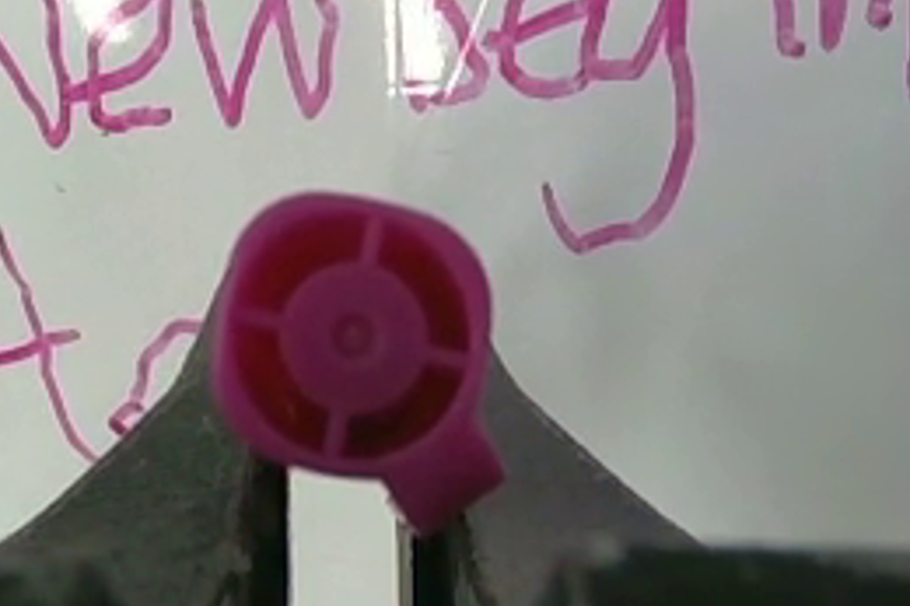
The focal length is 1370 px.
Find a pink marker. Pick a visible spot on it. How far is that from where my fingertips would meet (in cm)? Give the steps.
Where the fingertips would meet: pixel (351, 306), depth ~ 14.9 cm
Pink marker: pixel (355, 345), depth ~ 8.1 cm
Ahead = object depth - fingertip depth = 8.1 - 14.9 = -6.8 cm
Right of the fingertips ~ 0.1 cm
Down from the fingertips ~ -0.6 cm
Straight-line distance = sqrt(ahead**2 + right**2 + down**2) = sqrt((-6.8)**2 + 0.1**2 + (-0.6)**2) = 6.8 cm
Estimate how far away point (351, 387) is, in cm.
7.9
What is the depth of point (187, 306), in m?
0.221
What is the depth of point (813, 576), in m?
0.035
